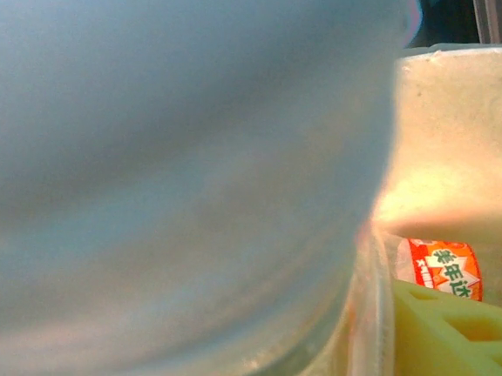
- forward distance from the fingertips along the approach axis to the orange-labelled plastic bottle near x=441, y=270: 11 centimetres
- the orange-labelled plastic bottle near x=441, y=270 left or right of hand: right
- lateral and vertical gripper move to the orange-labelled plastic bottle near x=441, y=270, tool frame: right 13 centimetres, then down 9 centimetres
